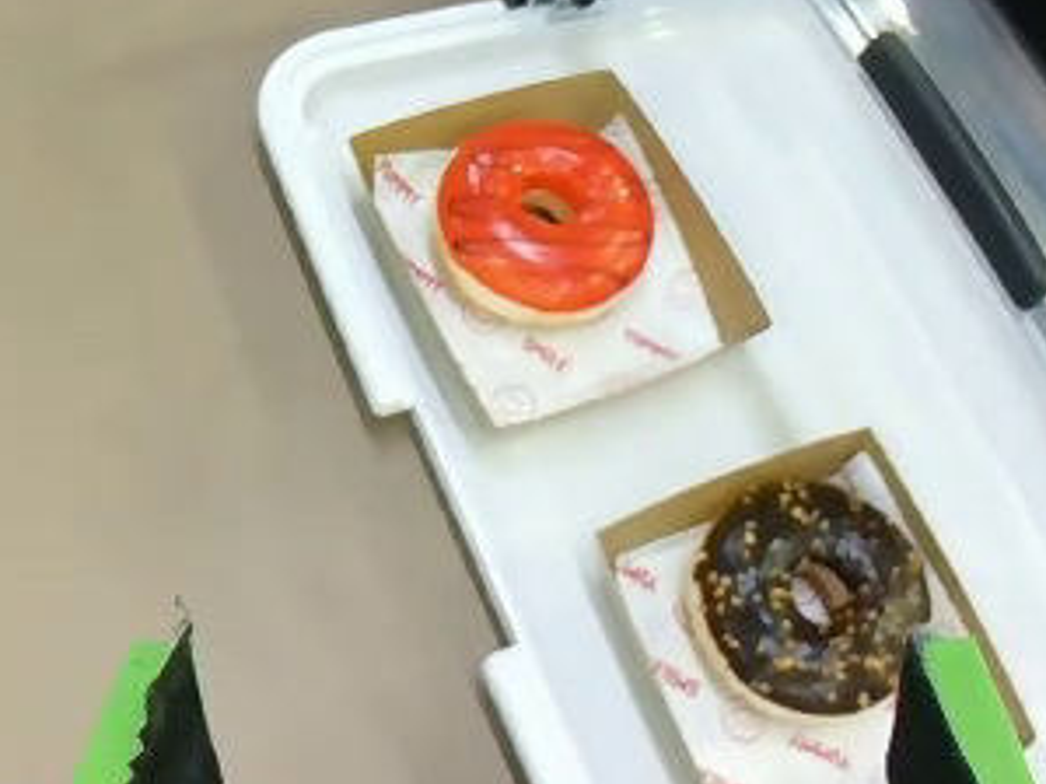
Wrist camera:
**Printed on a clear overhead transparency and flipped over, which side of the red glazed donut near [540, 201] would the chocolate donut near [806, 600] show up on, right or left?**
Left.

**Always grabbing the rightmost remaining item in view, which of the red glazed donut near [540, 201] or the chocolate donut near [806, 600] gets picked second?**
The red glazed donut.

